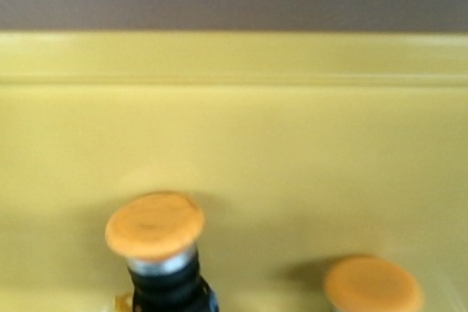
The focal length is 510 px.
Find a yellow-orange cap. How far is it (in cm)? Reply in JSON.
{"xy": [371, 289], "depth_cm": 21.3}
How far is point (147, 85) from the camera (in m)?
0.19
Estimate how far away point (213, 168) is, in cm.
20.6
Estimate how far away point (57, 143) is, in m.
0.20
